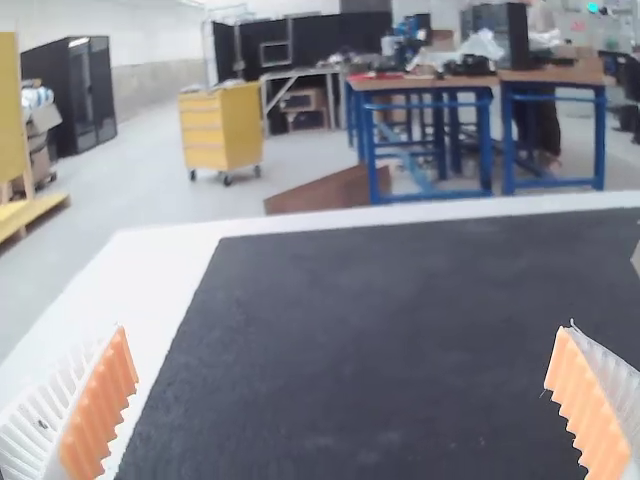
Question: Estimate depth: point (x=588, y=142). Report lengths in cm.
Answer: Roughly 521.3 cm

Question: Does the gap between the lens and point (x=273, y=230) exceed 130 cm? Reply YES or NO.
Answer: NO

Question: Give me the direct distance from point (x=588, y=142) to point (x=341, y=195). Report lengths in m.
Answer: Roughly 3.408 m

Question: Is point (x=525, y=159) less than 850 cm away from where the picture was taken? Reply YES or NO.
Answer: YES

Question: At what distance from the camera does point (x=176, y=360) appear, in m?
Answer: Roughly 0.584 m

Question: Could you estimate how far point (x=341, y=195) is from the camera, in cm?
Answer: Roughly 315.5 cm

